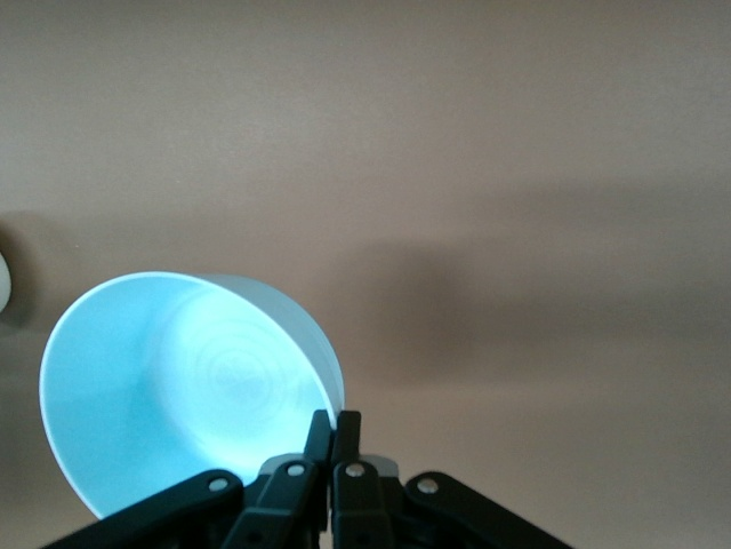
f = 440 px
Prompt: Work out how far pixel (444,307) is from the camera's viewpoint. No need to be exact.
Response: 36 centimeters

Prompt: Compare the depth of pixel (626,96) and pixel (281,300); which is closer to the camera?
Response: pixel (281,300)

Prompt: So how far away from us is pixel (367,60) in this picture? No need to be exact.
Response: 32 centimeters

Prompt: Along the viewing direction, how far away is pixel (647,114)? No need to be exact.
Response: 30 centimeters

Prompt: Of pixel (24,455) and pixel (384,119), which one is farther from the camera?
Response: pixel (24,455)

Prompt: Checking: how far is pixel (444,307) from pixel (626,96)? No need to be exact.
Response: 20 centimeters

